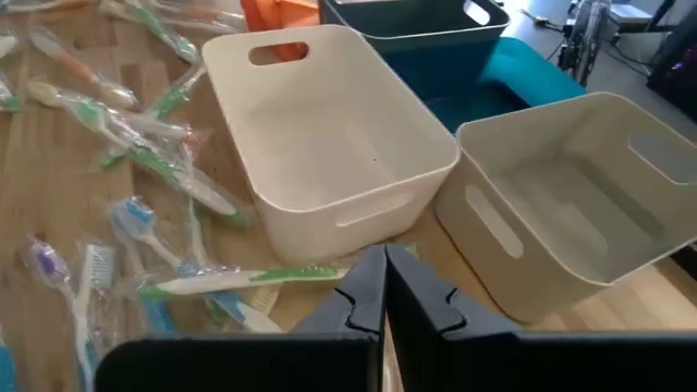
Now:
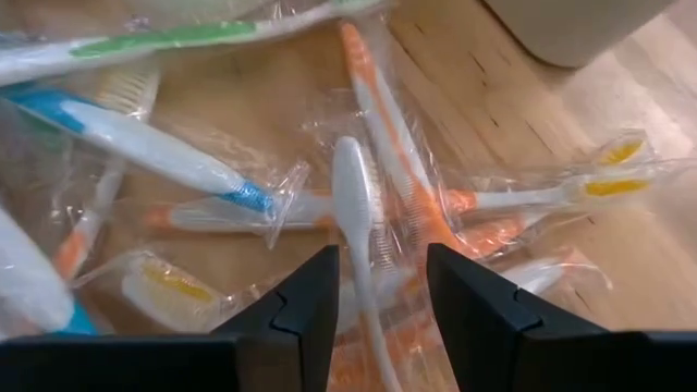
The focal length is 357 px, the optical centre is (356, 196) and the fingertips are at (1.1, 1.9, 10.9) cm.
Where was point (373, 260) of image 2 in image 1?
out of view
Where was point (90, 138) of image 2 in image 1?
[243, 324]
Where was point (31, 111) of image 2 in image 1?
[222, 306]
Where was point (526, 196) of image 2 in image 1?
out of view
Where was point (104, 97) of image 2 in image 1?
[253, 301]
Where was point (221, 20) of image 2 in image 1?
[321, 267]
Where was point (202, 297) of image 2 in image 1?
out of view
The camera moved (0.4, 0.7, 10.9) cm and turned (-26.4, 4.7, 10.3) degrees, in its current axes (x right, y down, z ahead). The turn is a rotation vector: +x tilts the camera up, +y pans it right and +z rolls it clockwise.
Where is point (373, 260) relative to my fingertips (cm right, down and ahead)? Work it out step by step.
Match in image 1: out of view, so can't triangulate
Depth by eye ~ 12.4 cm
Right of the camera = (x - centre x) * depth / focal length = (373 - 356) * 12.4 / 357 = 0.6 cm
Down from the camera = (y - centre y) * depth / focal length = (260 - 196) * 12.4 / 357 = 2.2 cm
Offset = (right, down, depth) - fingertips = (0.6, 2.2, 12.4) - (1.1, 1.9, 10.9) = (-0.5, 0.3, 1.5) cm
Between the fingers? maybe
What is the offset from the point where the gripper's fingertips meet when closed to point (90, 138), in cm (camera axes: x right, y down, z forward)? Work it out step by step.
Match in image 1: (243, 324)
Lens distortion: small
With the camera's turn undone = (243, 324) rotated by (26.4, -4.7, -10.3) degrees = (228, 176)
Disparity in x = 228 - 90 = 138 px
Pixels from centre = 228 - 356 = -128 px
Depth = (focal length * move right - pixels from centre * move ahead) / disparity = (357 * 0.4 - (-128) * 10.9) / 138 = (142.8 - (-1395.2)) / 138 = 1538 / 138 = 11.1 cm
Right of the camera = (x - centre x) * depth / focal length = (90 - 356) * 11.1 / 357 = -8.3 cm
Down from the camera = (y - centre y) * depth / focal length = (138 - 196) * 11.1 / 357 = -1.8 cm
Offset = (right, down, depth) - fingertips = (-8.3, -1.8, 11.1) - (1.1, 1.9, 10.9) = (-9.4, -3.7, 0.2) cm
Between the fingers? no
